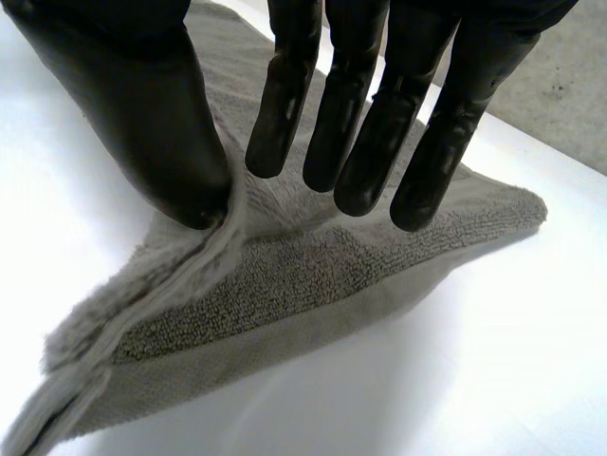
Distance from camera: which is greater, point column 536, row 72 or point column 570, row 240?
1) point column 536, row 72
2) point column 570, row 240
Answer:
1) point column 536, row 72
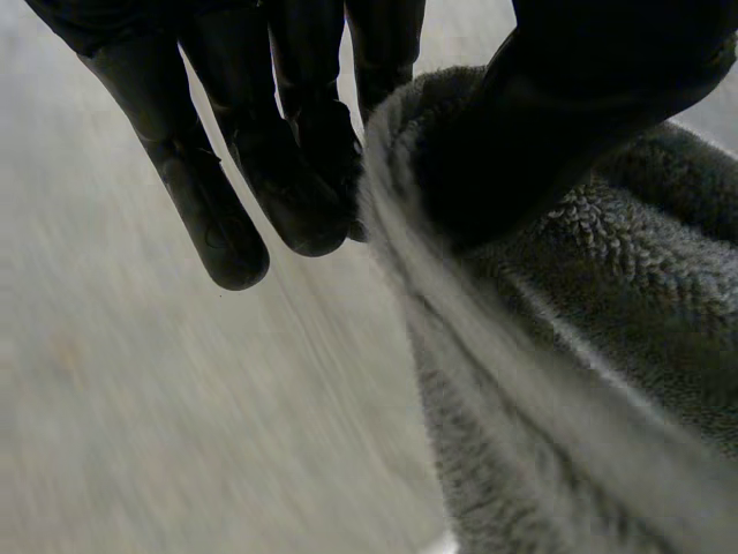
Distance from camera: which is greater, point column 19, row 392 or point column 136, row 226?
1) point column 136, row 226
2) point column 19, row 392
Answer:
1) point column 136, row 226
